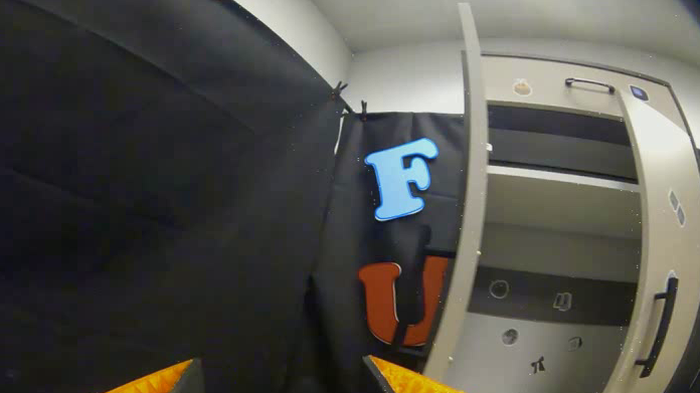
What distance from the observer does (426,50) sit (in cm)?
206.7

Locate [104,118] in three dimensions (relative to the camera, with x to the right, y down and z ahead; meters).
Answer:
(-0.452, -0.184, 0.470)

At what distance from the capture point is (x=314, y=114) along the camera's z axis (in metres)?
1.184

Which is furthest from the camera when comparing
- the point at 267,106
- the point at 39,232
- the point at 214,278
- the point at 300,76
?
the point at 300,76

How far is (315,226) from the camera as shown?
1176mm

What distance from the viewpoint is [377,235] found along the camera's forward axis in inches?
44.72

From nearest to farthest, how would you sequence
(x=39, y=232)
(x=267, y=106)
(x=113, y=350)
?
(x=39, y=232), (x=113, y=350), (x=267, y=106)

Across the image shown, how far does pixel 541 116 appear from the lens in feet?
1.691

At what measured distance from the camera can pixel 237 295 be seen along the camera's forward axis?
0.839 metres

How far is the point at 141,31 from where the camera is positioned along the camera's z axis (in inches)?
18.99

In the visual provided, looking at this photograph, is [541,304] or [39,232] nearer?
[39,232]

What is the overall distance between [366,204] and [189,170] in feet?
2.242

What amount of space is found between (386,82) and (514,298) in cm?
186.8

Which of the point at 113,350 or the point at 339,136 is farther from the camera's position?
the point at 339,136

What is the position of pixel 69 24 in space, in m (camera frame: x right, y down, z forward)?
(-0.474, -0.382, 0.333)

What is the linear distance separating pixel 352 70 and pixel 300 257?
1749 millimetres

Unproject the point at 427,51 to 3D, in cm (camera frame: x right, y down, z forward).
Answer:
(59.5, -116.7, 206.5)

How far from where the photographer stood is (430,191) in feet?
3.804

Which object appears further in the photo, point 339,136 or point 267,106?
point 339,136

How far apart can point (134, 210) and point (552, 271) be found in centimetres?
89.9

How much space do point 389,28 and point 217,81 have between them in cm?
175.2

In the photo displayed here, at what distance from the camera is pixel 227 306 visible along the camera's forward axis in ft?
2.641

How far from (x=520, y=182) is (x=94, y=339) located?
2.896ft
